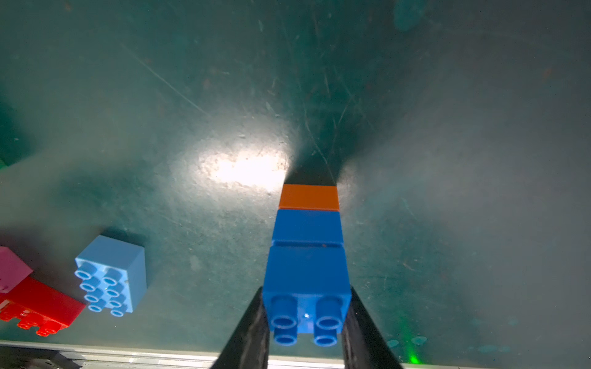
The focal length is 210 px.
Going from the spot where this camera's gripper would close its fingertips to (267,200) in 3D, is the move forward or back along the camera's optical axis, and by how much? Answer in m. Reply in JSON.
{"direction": "forward", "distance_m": 0.036}

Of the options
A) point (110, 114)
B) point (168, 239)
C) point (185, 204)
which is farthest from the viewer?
point (168, 239)

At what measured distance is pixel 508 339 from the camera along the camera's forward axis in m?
0.211

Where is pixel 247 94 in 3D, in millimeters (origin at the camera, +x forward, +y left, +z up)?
(98, 25, 38)

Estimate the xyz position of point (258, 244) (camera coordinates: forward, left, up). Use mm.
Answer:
(155, 31, -44)

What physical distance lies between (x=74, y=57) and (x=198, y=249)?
12.5 cm

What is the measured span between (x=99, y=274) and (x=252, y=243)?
110mm

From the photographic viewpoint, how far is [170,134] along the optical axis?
0.111 meters

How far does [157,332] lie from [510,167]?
36.1cm

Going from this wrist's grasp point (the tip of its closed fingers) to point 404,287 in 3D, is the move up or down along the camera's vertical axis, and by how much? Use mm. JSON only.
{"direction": "down", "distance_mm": 32}

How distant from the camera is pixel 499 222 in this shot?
5.12 inches

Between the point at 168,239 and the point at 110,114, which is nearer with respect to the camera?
the point at 110,114

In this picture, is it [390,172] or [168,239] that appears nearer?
[390,172]

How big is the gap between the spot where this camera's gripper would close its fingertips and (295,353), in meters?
0.223

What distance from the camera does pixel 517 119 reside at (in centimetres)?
9.7

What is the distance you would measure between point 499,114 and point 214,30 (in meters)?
0.132

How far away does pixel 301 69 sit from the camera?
0.091 meters

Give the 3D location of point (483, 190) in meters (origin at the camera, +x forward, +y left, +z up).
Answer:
(0.119, -0.105, -0.005)

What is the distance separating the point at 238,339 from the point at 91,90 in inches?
4.98

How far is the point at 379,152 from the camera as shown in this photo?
0.360 ft

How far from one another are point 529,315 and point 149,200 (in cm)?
32.5

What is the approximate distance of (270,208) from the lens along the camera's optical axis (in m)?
0.134

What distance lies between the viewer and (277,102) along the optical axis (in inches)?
3.90

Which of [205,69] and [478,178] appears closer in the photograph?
[205,69]

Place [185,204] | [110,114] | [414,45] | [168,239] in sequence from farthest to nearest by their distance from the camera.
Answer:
[168,239] > [185,204] > [110,114] > [414,45]

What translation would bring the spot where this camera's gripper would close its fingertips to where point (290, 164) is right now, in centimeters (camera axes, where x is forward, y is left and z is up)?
(2.1, 0.6, 6.0)

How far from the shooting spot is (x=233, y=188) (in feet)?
0.418
